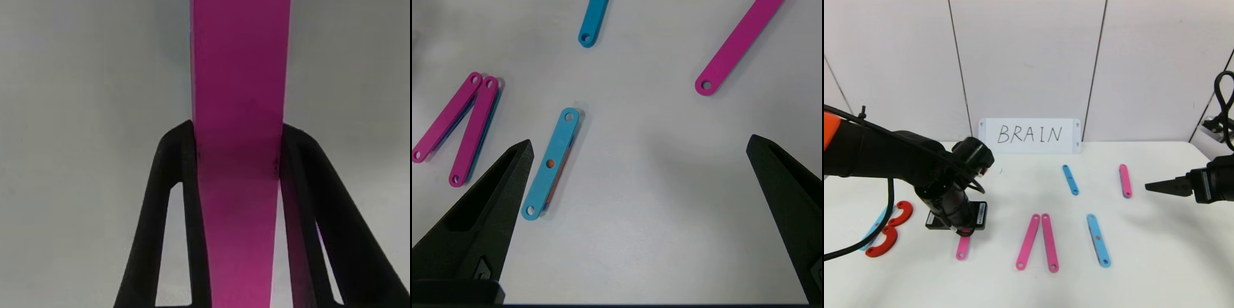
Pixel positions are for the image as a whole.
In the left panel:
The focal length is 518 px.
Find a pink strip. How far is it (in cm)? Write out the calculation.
Pixel: (238, 40)
Edges: (193, 115), (283, 115)
Apparent size = 283 - 193 = 90 px
Actual size ~ 1.9 cm
Distance from the camera = focal length * actual size / apparent size = 518 * 1.9 / 90 = 10.9 cm
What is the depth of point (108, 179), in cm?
14.7
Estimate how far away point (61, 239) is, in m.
0.156
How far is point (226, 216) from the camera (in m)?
0.123
